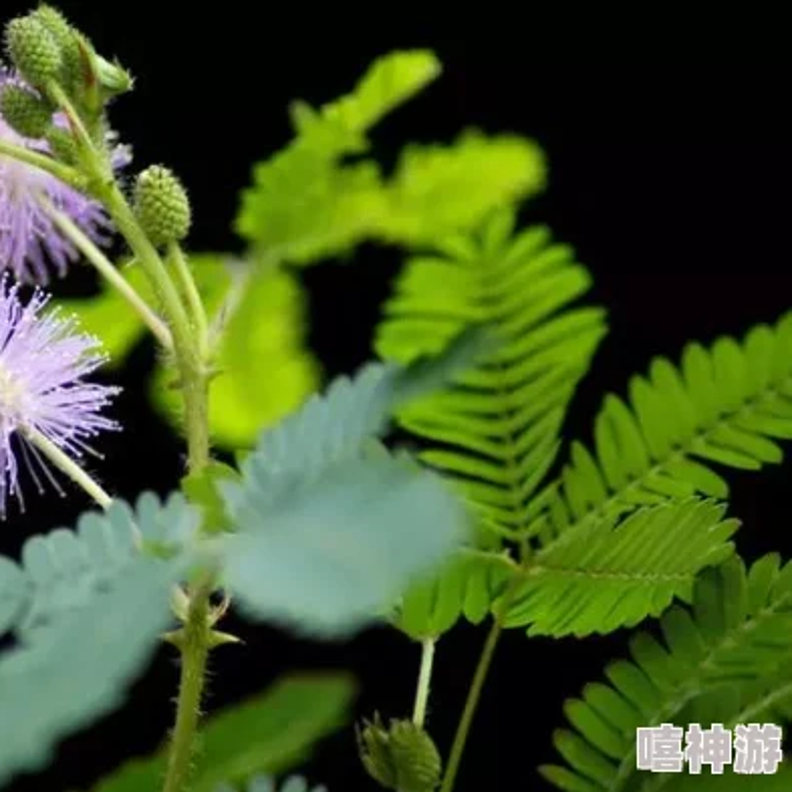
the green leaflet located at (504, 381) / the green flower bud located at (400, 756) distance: 3.1cm
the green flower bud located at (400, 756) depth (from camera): 24.0cm
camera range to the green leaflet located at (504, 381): 24.1cm
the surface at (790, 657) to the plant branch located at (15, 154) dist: 7.6cm
